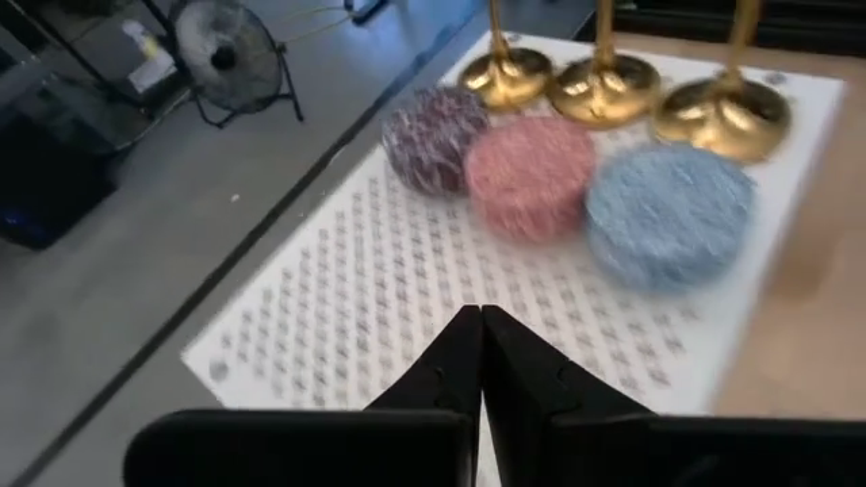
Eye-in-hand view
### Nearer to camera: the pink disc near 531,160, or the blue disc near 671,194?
The blue disc is in front.

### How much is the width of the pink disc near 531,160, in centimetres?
About 5.5 centimetres.

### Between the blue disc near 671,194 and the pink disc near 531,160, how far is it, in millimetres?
61 millimetres

